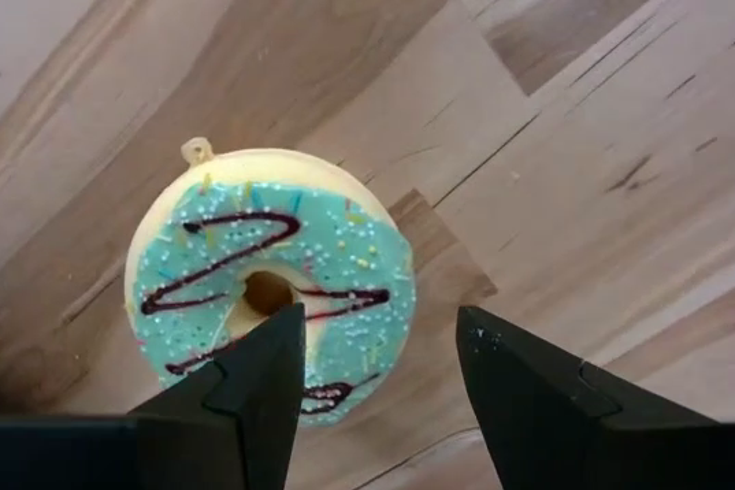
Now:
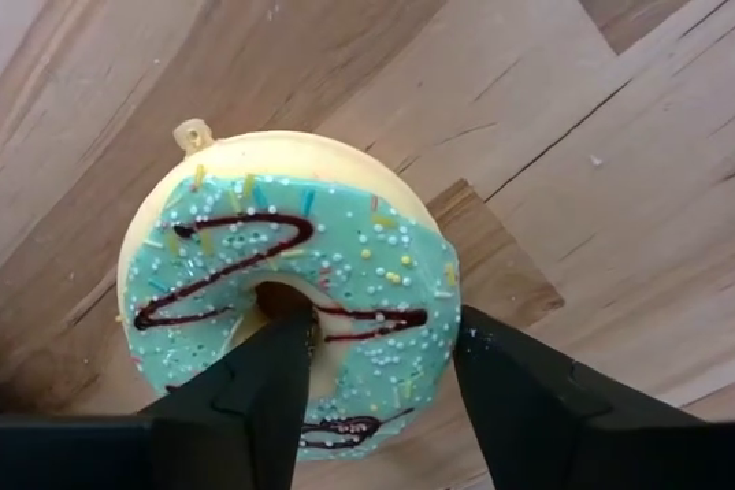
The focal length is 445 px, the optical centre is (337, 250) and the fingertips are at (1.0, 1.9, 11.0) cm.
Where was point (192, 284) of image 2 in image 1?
[196, 272]
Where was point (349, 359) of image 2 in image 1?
[327, 333]
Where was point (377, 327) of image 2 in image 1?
[350, 304]
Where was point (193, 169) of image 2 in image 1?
[202, 176]
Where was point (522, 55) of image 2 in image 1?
[456, 96]
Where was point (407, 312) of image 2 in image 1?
[373, 292]
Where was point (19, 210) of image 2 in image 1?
[22, 216]
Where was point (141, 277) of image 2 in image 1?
[151, 267]
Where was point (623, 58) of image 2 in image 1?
[532, 98]
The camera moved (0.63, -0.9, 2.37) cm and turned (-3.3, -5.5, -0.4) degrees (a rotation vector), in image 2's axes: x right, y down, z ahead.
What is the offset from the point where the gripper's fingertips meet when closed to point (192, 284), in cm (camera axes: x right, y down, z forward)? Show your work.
Match in image 1: (196, 272)
Lens distortion: small
Corrected for the turn = (196, 272) rotated by (3.3, 5.5, 0.4) degrees = (242, 245)
Shift in x = 242 − 192 = 50 px
Pixels from centre = 242 − 337 = -95 px
Depth = (focal length × move right − pixels from centre × move ahead) ÷ shift = (445 × 0.63 − (-95) × 2.37) ÷ 50 = (280.35 − (-225.15)) ÷ 50 = 505.5 ÷ 50 = 10.1 cm
Right of the camera = (x − centre x) × depth ÷ focal length = (192 − 337) × 10.1 ÷ 445 = -3.3 cm
Down from the camera = (y − centre y) × depth ÷ focal length = (284 − 250) × 10.1 ÷ 445 = 0.8 cm
From the fingertips = (right, down, depth) − fingertips = (-3.3, 0.8, 10.1) − (1.0, 1.9, 11.0) = (-4.3, -1.1, -0.9) cm
Would the fingertips close on that exact spot? maybe
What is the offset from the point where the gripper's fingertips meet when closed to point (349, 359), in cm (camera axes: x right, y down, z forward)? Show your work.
Match in image 1: (327, 333)
Lens distortion: small
Corrected for the turn = (327, 333) rotated by (3.3, 5.5, 0.4) degrees = (369, 307)
Shift in y = 307 − 359 = -52 px
Pixels from centre = 307 − 250 = 57 px
Depth = (focal length × move down − pixels from centre × move ahead) ÷ shift = (445 × (-0.9) − 57 × 2.37) ÷ (-52) = (-400.5 − 135.09) ÷ (-52) = -535.59 ÷ (-52) = 10.3 cm
Right of the camera = (x − centre x) × depth ÷ focal length = (349 − 337) × 10.3 ÷ 445 = 0.3 cm
Down from the camera = (y − centre y) × depth ÷ focal length = (359 − 250) × 10.3 ÷ 445 = 2.5 cm
From the fingertips = (right, down, depth) − fingertips = (0.3, 2.5, 10.3) − (1.0, 1.9, 11.0) = (-0.7, 0.6, -0.7) cm
Would the fingertips close on that exact spot? yes
